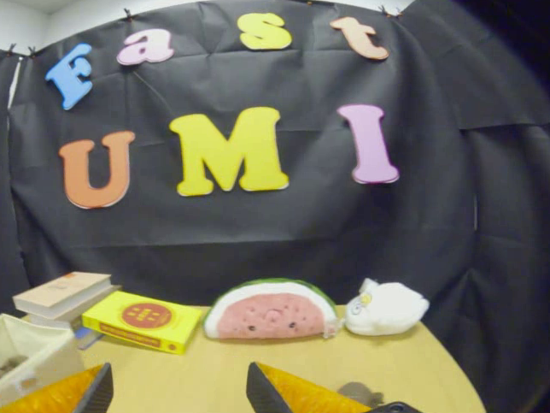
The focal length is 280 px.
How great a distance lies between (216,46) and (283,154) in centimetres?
55.7

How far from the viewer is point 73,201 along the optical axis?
867mm

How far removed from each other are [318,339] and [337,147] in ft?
2.18

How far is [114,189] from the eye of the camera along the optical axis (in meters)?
0.88

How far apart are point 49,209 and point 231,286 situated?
0.82m

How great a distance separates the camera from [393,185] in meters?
0.91

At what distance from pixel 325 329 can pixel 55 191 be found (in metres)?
1.12

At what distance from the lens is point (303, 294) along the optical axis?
0.59 metres

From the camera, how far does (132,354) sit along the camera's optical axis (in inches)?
17.89

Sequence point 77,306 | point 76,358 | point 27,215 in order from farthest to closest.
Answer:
point 27,215
point 77,306
point 76,358

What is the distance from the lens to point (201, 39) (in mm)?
875

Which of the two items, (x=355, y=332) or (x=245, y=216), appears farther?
(x=245, y=216)

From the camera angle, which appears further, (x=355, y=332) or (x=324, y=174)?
(x=324, y=174)

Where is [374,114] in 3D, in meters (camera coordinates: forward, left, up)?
(0.899, -0.386, 0.384)

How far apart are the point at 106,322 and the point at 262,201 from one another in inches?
24.44

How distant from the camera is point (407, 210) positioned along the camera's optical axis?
91.1 centimetres

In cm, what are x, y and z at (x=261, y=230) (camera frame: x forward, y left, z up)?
(89.8, 4.3, -8.9)

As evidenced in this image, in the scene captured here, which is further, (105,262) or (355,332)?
(105,262)

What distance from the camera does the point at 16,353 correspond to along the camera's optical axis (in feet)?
0.91

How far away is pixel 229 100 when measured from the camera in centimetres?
89.0

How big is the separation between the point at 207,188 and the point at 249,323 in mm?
526

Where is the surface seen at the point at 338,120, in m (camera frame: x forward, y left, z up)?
(0.904, -0.241, 0.340)

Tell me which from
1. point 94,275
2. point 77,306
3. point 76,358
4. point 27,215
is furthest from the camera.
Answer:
point 27,215
